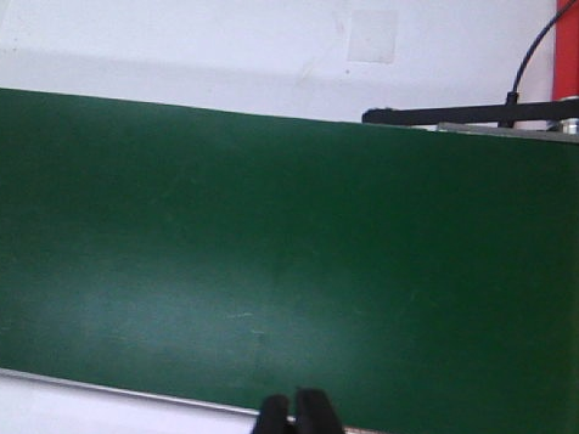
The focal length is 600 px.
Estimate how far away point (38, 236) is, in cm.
30.4
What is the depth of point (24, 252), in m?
0.30
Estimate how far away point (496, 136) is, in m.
0.29
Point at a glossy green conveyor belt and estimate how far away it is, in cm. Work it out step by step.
Location: (184, 252)
Opposite edges: (233, 403), (261, 116)
Size in pixels = sqrt((261 - 233)**2 + (403 - 116)**2) = 288 px
Real size ~ 14.6 cm
Depth = focal length * real size / size in pixels = 600 * 14.6 / 288 = 30.4 cm
